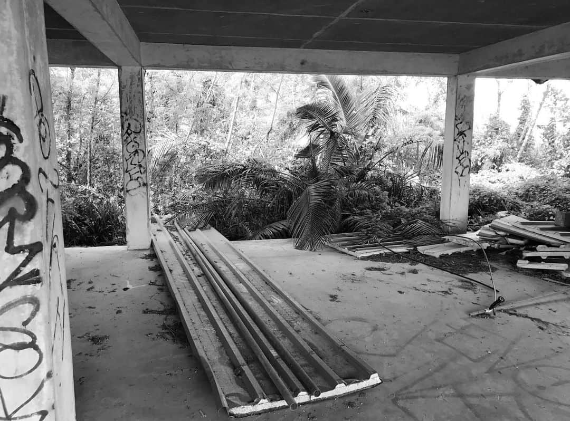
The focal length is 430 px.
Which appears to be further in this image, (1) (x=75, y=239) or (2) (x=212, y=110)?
(2) (x=212, y=110)

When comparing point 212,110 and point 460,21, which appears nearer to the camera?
point 460,21

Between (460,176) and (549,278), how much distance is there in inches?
121

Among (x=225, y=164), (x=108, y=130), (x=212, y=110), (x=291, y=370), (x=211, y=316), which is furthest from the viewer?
(x=212, y=110)

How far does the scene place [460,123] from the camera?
335 inches

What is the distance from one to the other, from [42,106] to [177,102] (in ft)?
46.3

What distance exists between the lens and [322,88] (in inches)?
440

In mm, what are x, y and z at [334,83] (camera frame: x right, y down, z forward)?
(1246, -3204, 10867)

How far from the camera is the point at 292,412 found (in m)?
3.02

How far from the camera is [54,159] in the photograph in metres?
2.36

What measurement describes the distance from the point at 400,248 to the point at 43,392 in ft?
21.4

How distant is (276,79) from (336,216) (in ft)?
36.1

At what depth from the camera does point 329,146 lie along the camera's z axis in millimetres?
9539

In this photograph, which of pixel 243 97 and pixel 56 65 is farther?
pixel 243 97

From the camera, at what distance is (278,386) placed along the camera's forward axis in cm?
317

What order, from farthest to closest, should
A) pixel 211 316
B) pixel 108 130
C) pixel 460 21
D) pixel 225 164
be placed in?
pixel 108 130 > pixel 225 164 > pixel 460 21 > pixel 211 316

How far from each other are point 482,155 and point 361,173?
8.18 meters

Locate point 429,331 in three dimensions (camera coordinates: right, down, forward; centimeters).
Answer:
(147, 123, 438)

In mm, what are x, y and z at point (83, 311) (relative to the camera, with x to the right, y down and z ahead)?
(-2284, 1138, 4871)

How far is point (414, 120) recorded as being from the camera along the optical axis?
57.5ft

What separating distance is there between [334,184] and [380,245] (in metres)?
1.54

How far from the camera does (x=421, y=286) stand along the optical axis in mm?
5828

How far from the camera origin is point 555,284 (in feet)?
19.4
